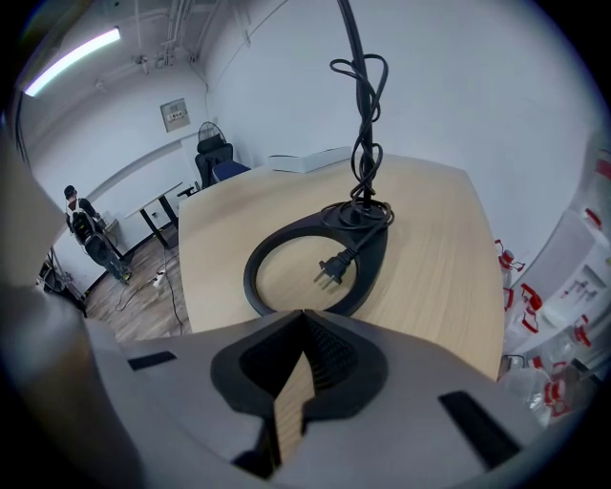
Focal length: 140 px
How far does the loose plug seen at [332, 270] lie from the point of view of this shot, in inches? 5.4 in.
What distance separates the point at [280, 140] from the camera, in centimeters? 127.1 cm.
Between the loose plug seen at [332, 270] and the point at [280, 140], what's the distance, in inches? 61.2 in.
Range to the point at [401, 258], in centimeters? 15.2 cm.
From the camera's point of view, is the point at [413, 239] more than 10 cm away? Yes.
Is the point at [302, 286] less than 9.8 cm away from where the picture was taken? No.
